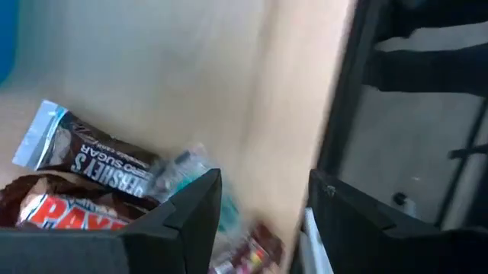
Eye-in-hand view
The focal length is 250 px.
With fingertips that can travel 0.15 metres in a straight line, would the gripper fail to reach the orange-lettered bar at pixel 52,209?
nope

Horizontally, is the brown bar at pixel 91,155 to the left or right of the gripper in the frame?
left

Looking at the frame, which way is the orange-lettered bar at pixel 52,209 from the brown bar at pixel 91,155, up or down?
down

